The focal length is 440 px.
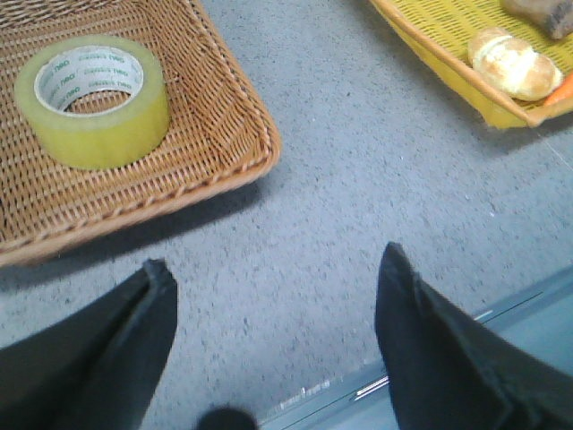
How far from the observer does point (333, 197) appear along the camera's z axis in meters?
0.382

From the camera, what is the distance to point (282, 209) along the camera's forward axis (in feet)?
1.219

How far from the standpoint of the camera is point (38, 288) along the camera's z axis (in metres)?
0.319

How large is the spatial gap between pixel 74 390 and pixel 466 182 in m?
0.388

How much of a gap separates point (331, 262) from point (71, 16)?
0.378m

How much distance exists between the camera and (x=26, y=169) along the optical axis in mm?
361

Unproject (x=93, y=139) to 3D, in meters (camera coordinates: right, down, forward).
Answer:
(-0.145, -0.042, 0.330)

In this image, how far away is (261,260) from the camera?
0.344 m

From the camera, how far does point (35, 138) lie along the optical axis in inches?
15.05

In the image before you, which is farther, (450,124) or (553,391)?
(450,124)

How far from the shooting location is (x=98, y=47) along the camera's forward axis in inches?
14.54

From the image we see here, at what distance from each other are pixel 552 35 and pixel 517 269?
296 mm

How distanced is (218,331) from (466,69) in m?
0.296

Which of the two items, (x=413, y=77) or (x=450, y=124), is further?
(x=413, y=77)

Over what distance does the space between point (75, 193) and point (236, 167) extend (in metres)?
0.139

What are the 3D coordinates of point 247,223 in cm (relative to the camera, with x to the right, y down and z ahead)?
(-3.3, 2.3, 36.1)

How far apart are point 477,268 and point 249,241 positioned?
18.4cm

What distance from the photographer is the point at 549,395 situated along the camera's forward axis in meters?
0.063

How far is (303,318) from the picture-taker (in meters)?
0.321

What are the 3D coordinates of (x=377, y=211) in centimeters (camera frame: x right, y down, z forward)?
(7.7, 1.4, 37.7)

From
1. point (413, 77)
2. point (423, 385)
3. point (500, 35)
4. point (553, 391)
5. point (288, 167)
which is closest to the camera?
point (553, 391)

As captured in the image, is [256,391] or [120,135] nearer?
[256,391]

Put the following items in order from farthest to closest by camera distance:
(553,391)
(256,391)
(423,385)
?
(256,391) > (423,385) > (553,391)
